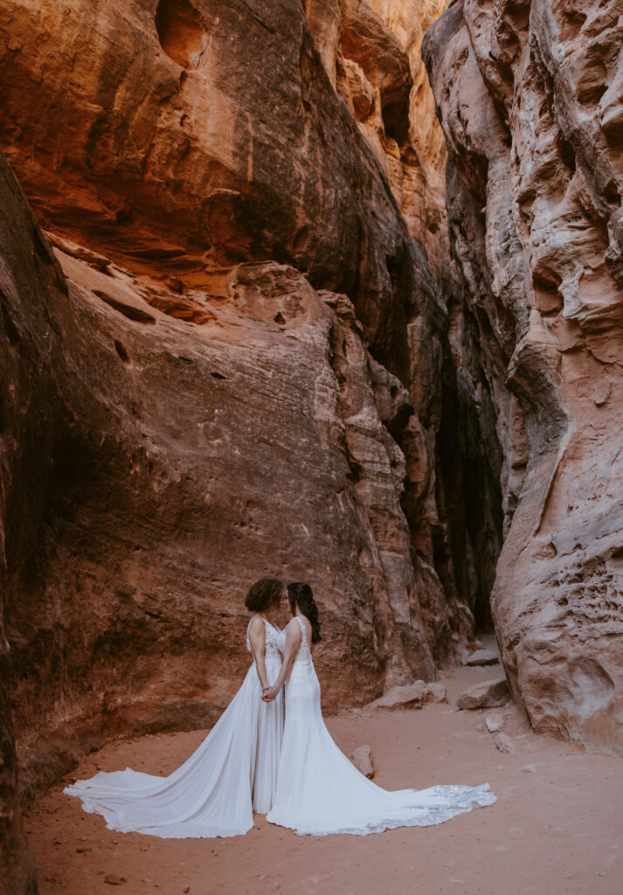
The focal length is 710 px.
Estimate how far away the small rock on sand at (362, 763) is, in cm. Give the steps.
Endpoints: (363, 745), (370, 779)
Physical span ≈ 28.5 cm
Span in pixels = √((370 - 363)² + (779 - 745)²) = 35 px
Distance = focal length × physical span / span in pixels = 710 × 28.5 / 35 = 578.1 cm
